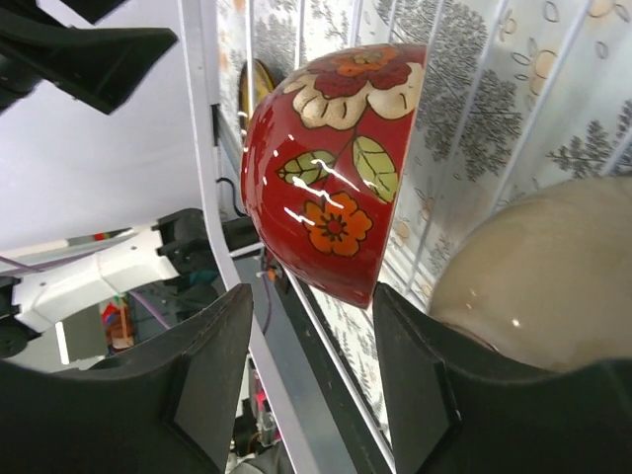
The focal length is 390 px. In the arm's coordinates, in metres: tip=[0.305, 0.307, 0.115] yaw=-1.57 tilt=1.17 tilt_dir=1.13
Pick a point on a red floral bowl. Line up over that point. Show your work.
Red floral bowl: pixel (331, 168)
Where the gripper would land: (502, 240)
Gap right in the image ≈ 0.009 m (as if seen from straight overhead; perspective puts the point's pixel left of the landing spot)
Gap up in the image ≈ 0.050 m
Image right, in the arm's axes = (cos(yaw), sin(yaw)) = (cos(-1.57), sin(-1.57)) = (0.001, -1.000)
Image up, in the arm's axes = (-sin(yaw), cos(yaw)) = (1.000, 0.001)
Move = gap right × image right + gap up × image up = 0.009 × (0.001, -1.000) + 0.050 × (1.000, 0.001) = (0.050, -0.009) m
New position = tip + move = (0.305, 0.307) + (0.050, -0.009) = (0.355, 0.298) m
Length of the move = √(0.050² + (-0.009)²) = 0.051 m
Already lined up (within 0.02 m)? 0.051 ≥ 0.02, so no
